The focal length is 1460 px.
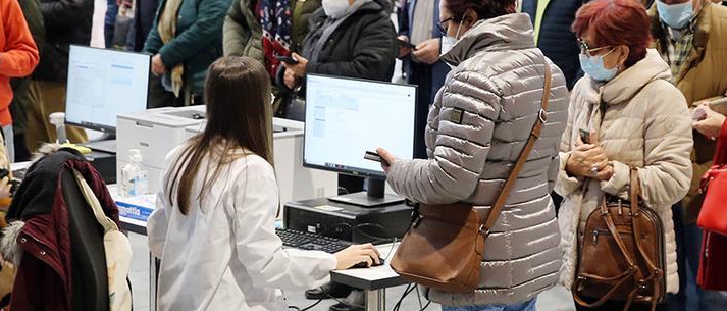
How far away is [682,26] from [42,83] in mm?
3415

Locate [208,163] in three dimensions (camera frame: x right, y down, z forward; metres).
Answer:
(-0.37, 0.02, 3.57)

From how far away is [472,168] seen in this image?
11.4ft

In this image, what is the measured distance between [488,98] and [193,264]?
32.6 inches

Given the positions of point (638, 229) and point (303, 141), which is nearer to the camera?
point (638, 229)

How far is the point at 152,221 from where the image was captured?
3.81 meters

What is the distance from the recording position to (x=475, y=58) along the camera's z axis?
3.53 meters

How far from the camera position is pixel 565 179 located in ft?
13.2

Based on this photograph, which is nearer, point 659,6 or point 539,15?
point 659,6

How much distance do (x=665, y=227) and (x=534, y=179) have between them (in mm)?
615

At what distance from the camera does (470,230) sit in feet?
11.7

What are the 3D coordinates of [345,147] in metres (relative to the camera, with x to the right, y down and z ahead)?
(-0.06, -0.03, 4.62)

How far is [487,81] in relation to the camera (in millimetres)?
3452

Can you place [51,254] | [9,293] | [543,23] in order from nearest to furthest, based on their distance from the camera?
[51,254]
[9,293]
[543,23]

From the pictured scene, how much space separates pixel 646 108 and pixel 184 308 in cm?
137

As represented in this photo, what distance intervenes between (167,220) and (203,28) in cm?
336

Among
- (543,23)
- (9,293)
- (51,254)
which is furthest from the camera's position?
(543,23)

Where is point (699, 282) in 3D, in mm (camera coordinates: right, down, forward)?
(968, 368, 4176)

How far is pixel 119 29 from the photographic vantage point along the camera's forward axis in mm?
8219

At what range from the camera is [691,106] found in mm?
4596

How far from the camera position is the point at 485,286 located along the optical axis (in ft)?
11.8

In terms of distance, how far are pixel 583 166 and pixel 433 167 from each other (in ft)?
2.00

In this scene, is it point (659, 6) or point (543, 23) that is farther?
point (543, 23)
